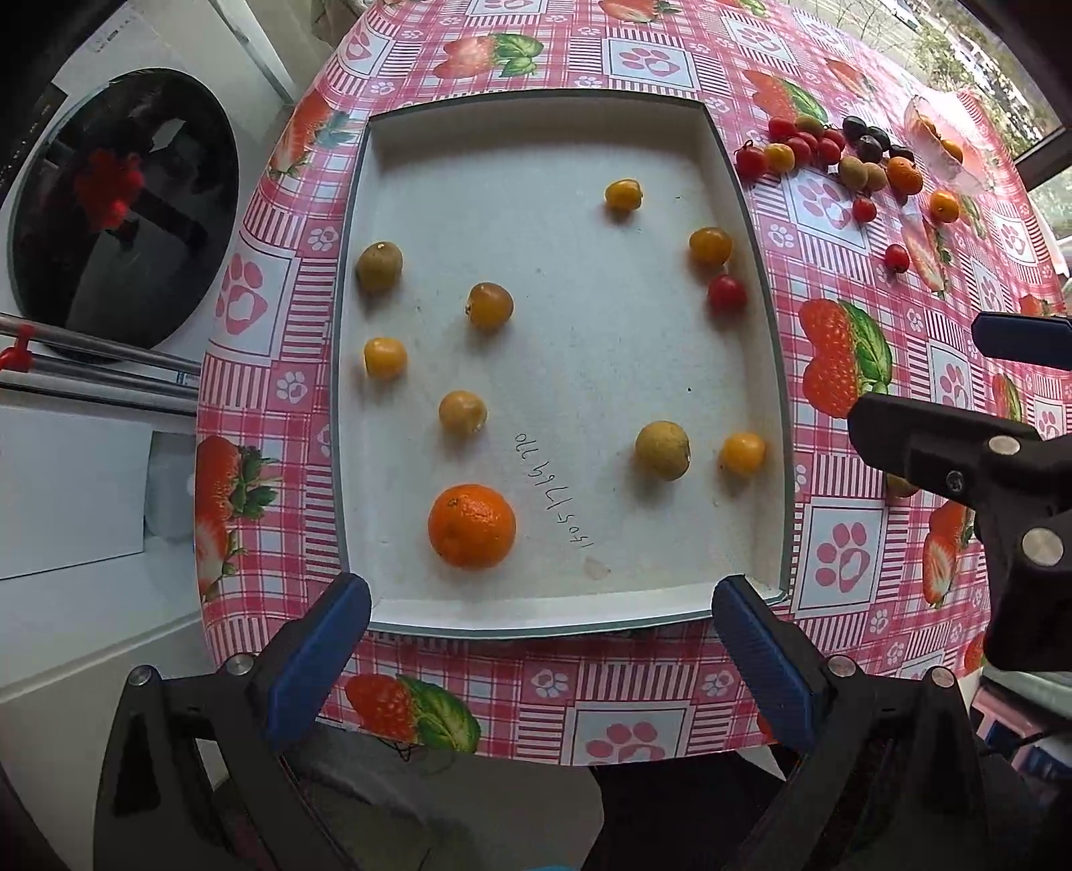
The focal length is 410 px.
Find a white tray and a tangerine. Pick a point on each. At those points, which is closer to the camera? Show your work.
White tray: at (486, 189), depth ≈ 20.7 cm
Tangerine: at (470, 518), depth ≈ 17.1 cm
Compare the depths: 17.1 < 20.7
Answer: tangerine
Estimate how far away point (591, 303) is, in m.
0.204
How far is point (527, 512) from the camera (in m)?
0.203
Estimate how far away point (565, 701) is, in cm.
20.3
